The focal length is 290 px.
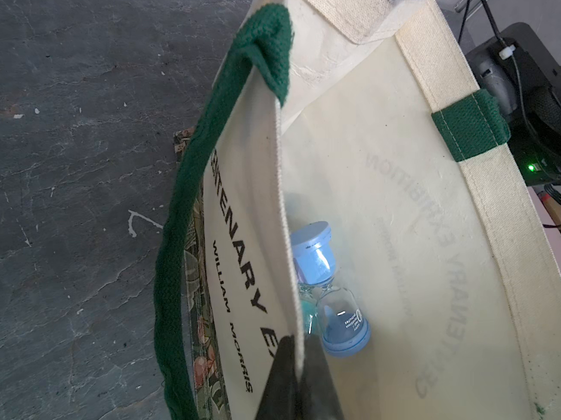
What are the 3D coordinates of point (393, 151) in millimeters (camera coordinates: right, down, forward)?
(90, -44, 220)

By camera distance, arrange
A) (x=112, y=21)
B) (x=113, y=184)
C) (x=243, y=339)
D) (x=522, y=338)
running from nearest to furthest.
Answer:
1. (x=243, y=339)
2. (x=522, y=338)
3. (x=113, y=184)
4. (x=112, y=21)

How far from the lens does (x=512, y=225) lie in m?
0.18

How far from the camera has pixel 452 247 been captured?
0.21m

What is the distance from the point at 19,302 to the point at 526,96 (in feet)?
1.39

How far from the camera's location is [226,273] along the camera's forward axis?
137 mm

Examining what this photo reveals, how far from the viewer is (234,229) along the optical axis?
12.4cm

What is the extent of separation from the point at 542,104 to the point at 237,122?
0.765 ft

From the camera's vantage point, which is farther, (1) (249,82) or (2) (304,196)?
(2) (304,196)

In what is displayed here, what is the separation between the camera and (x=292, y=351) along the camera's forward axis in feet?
0.27

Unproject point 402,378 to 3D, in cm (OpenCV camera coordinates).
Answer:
(10.0, 12.8, 23.5)

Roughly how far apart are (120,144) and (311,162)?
0.20 metres

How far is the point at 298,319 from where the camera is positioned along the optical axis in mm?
85

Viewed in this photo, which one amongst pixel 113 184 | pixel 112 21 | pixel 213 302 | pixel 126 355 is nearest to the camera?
pixel 213 302

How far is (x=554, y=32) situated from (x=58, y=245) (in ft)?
3.04

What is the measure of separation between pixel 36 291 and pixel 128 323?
0.239ft

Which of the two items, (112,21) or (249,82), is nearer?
(249,82)

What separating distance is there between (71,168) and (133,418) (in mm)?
212

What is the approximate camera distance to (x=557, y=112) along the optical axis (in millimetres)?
193

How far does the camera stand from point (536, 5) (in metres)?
0.58

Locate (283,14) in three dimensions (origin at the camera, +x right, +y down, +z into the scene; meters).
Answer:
(0.001, -0.056, 0.086)

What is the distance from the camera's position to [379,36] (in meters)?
0.17
